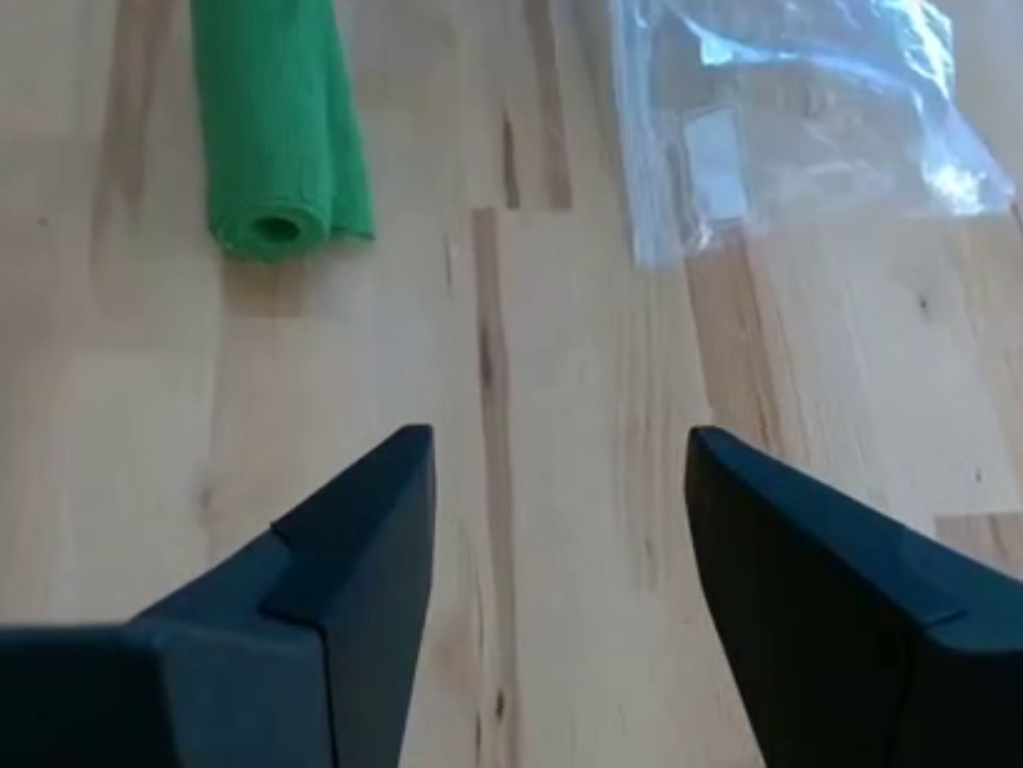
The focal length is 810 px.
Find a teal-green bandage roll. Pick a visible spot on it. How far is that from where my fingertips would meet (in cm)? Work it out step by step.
Where the fingertips would meet: at (567, 458), depth: about 10.9 cm
Teal-green bandage roll: at (283, 146), depth: about 26.3 cm
Forward = object depth - fingertip depth = 26.3 - 10.9 = 15.4 cm
Right of the fingertips: about -7.7 cm
Down from the fingertips: about -7.5 cm
Straight-line distance = sqrt(forward^2 + right^2 + down^2) = sqrt(15.4^2 + (-7.7)^2 + (-7.5)^2) = 18.8 cm
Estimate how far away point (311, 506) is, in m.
0.08
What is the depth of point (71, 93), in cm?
29.2
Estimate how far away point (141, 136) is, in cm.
29.2
